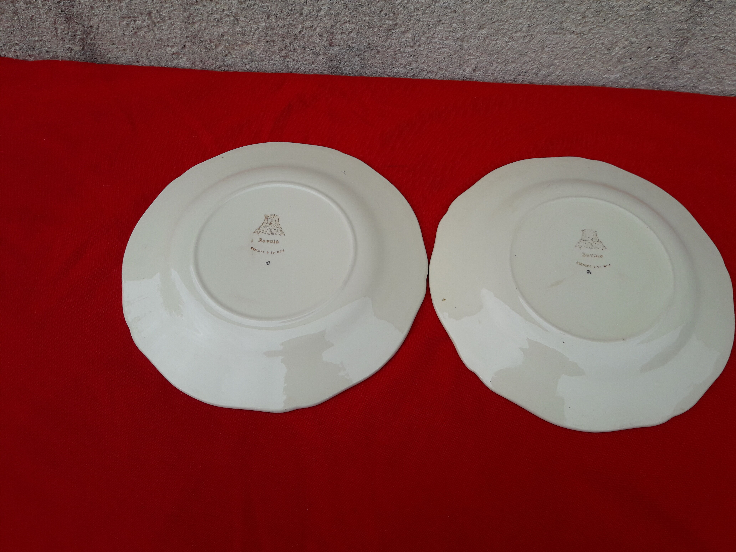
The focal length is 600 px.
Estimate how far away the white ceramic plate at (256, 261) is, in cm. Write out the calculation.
Opposite edges: (122, 276), (426, 276)
Physical size ≈ 24.6 cm
Apparent size = 426 − 122 = 304 px
Distance from the camera = focal length × physical size / apparent size = 600 × 24.6 / 304 = 48.6 cm
